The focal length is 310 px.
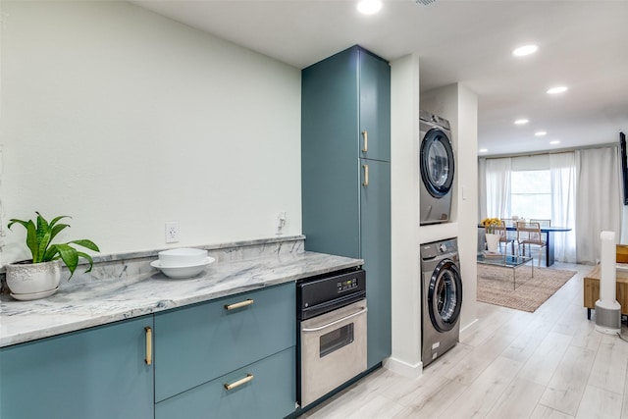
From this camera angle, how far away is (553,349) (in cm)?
269

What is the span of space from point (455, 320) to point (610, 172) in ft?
19.7

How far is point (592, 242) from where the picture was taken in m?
6.43

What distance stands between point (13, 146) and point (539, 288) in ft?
18.8

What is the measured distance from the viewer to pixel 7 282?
125 centimetres

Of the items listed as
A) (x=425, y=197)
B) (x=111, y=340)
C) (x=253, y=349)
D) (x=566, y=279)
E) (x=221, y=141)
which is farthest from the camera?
(x=566, y=279)

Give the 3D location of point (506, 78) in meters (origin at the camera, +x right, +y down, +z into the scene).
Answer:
(1.72, -1.16, 2.80)

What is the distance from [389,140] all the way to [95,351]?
2.11m

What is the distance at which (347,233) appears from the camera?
2217mm

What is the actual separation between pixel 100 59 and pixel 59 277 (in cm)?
110

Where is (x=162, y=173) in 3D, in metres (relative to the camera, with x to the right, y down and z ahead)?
(-0.88, -0.21, 1.82)

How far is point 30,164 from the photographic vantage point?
1429mm

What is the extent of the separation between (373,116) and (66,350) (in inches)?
81.7

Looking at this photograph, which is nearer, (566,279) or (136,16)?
(136,16)

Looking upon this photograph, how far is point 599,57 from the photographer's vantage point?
2381 mm

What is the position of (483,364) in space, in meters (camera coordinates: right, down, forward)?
(1.32, 1.21, 2.46)

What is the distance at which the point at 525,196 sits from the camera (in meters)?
7.38

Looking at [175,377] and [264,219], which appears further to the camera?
[264,219]

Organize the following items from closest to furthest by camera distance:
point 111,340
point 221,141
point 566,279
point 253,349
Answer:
1. point 111,340
2. point 253,349
3. point 221,141
4. point 566,279

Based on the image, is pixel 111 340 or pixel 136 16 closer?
pixel 111 340

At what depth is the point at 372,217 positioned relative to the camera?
2252 mm

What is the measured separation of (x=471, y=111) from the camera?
10.1 feet

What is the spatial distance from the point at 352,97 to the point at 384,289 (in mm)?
1405
